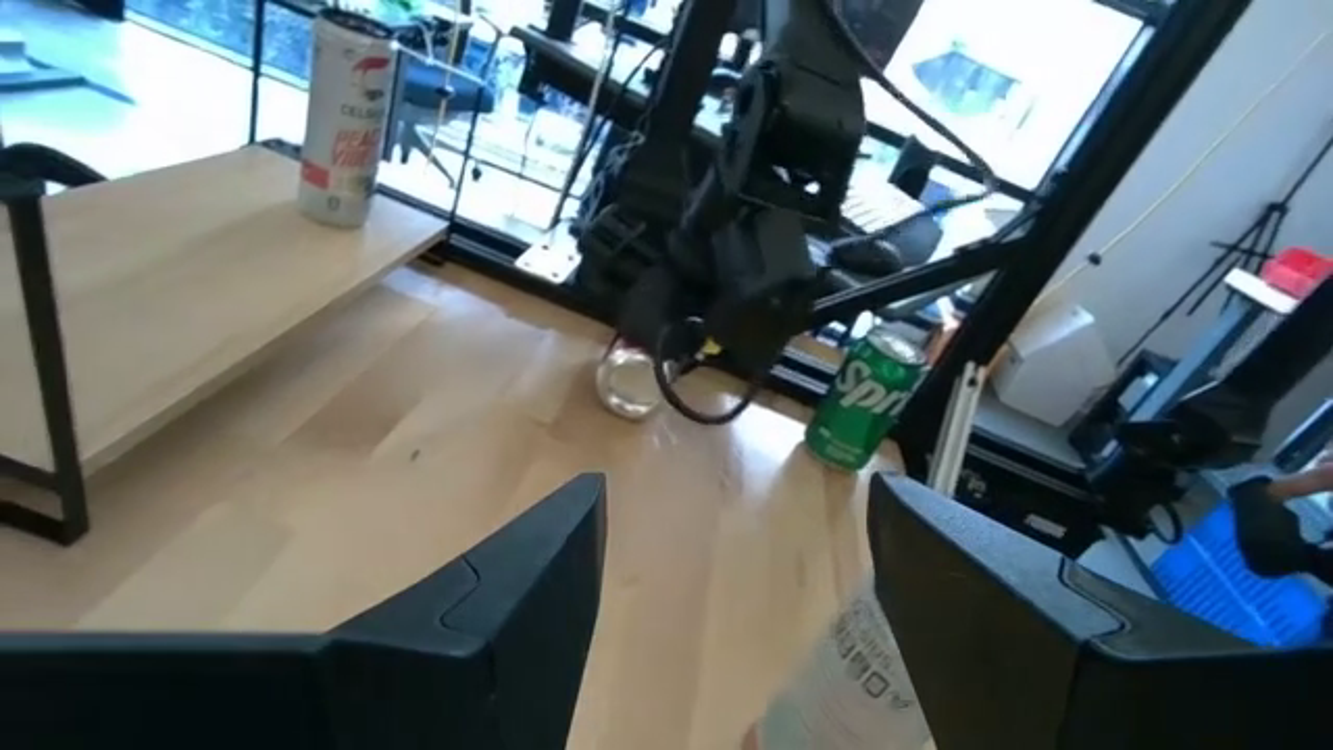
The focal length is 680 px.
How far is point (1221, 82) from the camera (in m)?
2.91
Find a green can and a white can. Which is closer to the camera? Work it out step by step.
Green can: pixel (882, 371), depth ≈ 56.4 cm
White can: pixel (355, 63), depth ≈ 49.8 cm
Comparison: 49.8 < 56.4
Answer: white can
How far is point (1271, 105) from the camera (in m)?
2.94
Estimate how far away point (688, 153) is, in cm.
60.4
